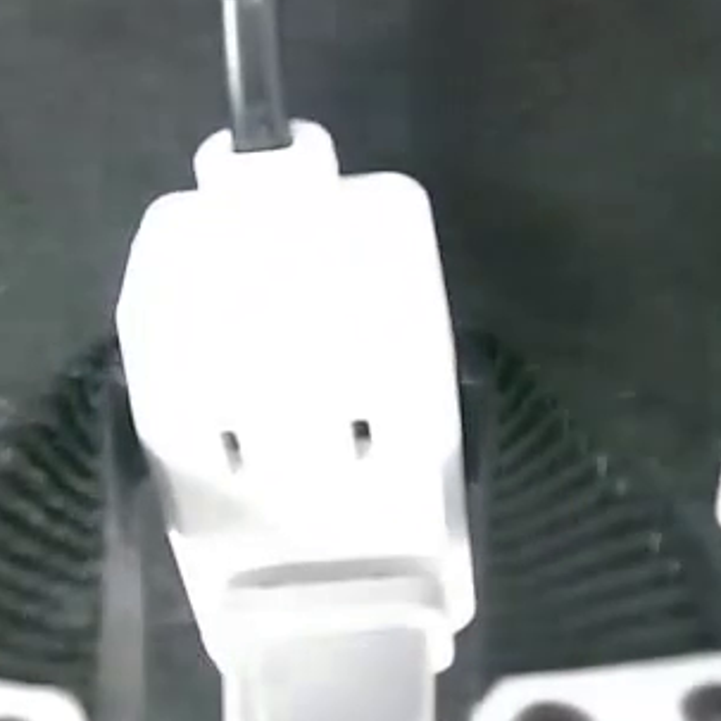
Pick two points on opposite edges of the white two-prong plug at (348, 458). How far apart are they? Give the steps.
Physical span ≈ 2.9 cm
Opposite edges: (159, 490), (460, 440)
Apparent span = √((460 − 159)² + (490 − 440)²) = 305 px
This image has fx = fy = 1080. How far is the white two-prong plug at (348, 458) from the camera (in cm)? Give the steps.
Distance = focal length × physical span ÷ apparent span = 1080 × 2.9 ÷ 305 = 10.3 cm
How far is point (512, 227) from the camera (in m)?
0.130
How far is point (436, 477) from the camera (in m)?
0.103
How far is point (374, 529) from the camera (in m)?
0.106
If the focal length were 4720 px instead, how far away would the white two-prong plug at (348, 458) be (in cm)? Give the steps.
Distance = focal length × physical span ÷ apparent span = 4720 × 2.9 ÷ 305 = 44.9 cm
